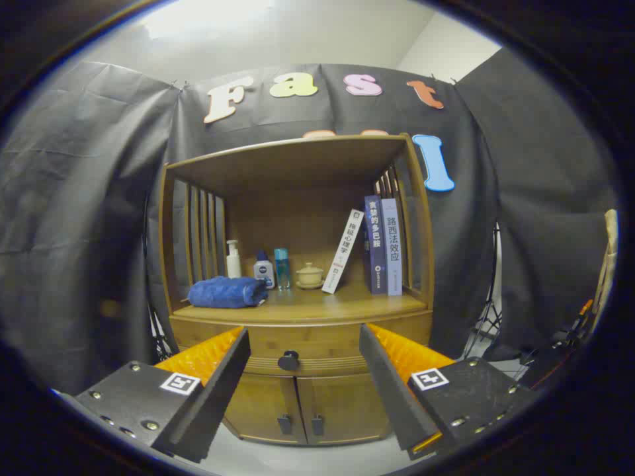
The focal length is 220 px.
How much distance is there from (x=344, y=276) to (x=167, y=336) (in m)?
0.796

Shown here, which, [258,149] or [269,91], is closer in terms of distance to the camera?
[258,149]

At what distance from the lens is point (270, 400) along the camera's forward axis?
334 mm

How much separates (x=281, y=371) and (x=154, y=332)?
715 mm

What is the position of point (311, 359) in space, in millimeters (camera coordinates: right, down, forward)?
(-8, 253, 337)

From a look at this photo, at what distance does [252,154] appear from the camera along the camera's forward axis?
415 millimetres

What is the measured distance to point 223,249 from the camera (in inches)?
26.46

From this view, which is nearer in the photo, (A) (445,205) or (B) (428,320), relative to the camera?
(B) (428,320)

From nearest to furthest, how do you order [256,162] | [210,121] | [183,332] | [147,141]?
[183,332]
[256,162]
[147,141]
[210,121]

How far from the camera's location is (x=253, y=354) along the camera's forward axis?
0.340 m

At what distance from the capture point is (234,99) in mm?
854

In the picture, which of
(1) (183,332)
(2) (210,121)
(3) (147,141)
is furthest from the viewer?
(2) (210,121)

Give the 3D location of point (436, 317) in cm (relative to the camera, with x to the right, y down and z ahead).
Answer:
(53.2, 39.3, 78.8)

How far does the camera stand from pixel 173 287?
386 millimetres

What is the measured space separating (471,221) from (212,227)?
102.1 centimetres

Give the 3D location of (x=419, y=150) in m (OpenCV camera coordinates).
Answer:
(0.458, -0.452, 0.819)

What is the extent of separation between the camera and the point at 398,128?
82.4cm

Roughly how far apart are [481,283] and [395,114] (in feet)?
3.314

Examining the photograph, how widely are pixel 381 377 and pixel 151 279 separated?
0.906m

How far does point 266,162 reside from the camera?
46.8 cm

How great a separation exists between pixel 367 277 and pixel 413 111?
0.968 meters

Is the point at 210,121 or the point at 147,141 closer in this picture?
the point at 147,141

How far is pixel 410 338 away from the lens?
0.343 m
